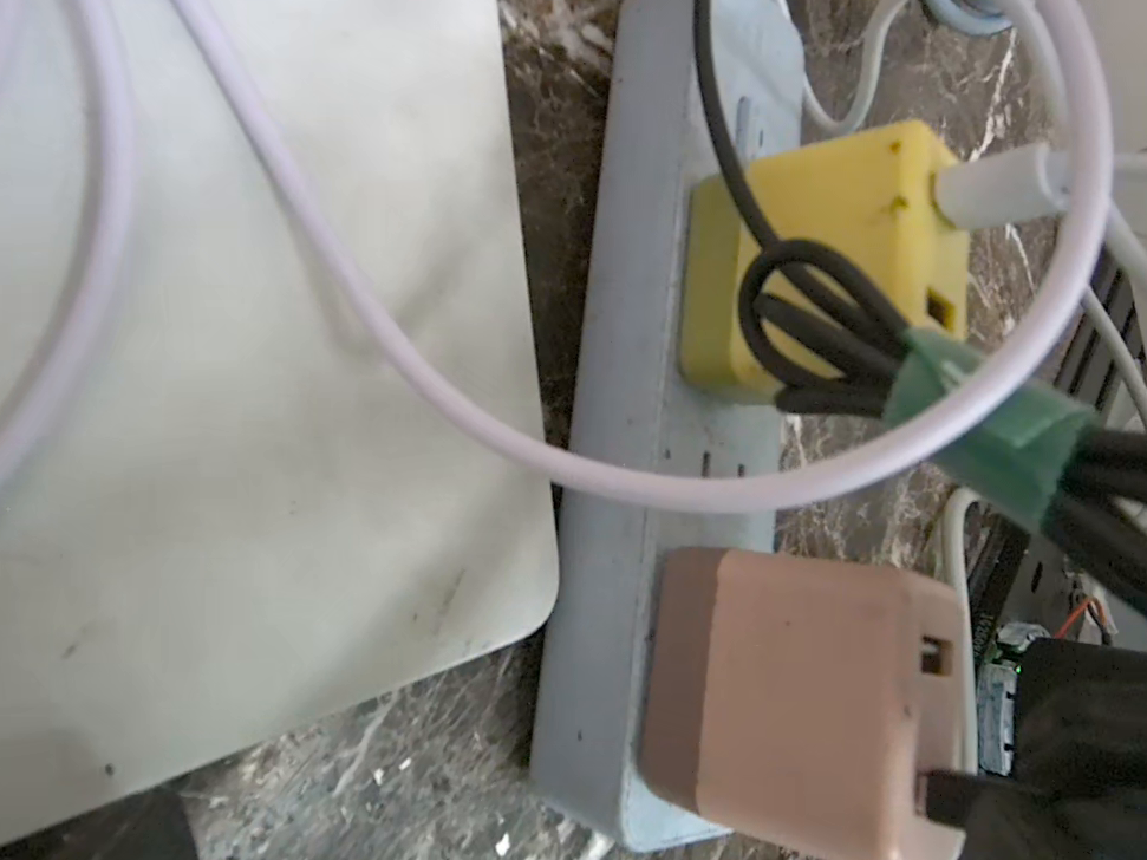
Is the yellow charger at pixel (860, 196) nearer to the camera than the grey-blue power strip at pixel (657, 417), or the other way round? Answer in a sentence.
For the grey-blue power strip at pixel (657, 417) versus the yellow charger at pixel (860, 196), closer to the camera is the yellow charger.
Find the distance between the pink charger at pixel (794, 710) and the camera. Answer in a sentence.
Measured from the camera, the pink charger at pixel (794, 710) is 4.9 in away.
